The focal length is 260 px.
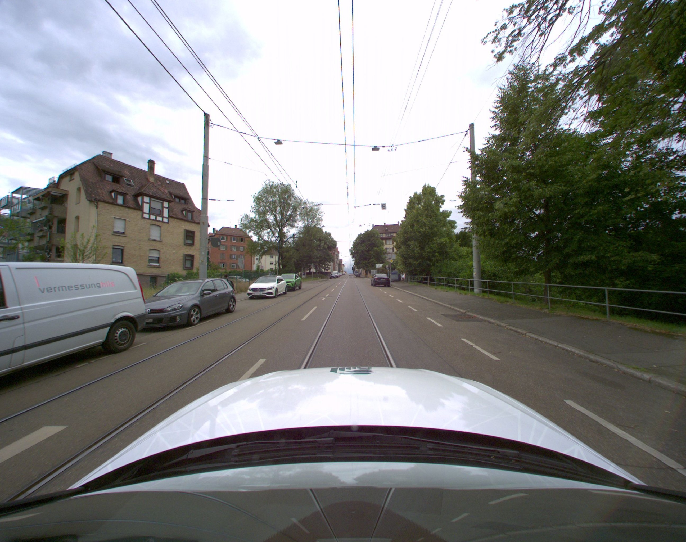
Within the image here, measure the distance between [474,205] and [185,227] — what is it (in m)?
35.6

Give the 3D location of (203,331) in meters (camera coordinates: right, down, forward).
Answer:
(-3.91, 1.66, 6.97)

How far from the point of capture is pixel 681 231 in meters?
9.90

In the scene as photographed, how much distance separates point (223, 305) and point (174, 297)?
78.4 inches

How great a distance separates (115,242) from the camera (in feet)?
89.3

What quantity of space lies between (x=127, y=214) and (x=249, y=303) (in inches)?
984

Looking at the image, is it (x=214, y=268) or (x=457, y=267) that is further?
(x=214, y=268)

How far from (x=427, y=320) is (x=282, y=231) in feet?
147

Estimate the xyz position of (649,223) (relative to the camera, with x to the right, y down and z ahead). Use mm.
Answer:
(11956, -1783, 10172)

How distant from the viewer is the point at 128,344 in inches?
223

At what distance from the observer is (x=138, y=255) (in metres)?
29.1

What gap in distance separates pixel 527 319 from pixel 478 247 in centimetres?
567

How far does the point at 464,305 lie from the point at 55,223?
40125mm

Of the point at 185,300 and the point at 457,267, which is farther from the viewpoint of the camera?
the point at 457,267

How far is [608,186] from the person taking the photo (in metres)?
7.70

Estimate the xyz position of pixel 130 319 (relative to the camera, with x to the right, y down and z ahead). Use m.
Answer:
(-4.93, 1.13, 5.81)

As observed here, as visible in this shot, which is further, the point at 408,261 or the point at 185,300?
the point at 408,261

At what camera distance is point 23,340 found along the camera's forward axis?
12.4 feet

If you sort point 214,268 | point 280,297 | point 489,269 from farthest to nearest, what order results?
point 214,268 → point 489,269 → point 280,297

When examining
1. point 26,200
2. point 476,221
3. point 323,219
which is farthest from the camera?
point 323,219

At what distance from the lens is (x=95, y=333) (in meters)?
4.86

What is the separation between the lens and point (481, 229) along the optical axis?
1001cm

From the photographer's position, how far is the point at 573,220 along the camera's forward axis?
8940mm
